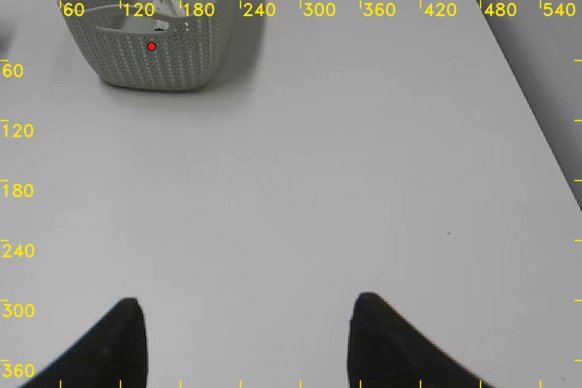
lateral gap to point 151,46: 3.1 in to the left
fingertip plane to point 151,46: 14.6 in
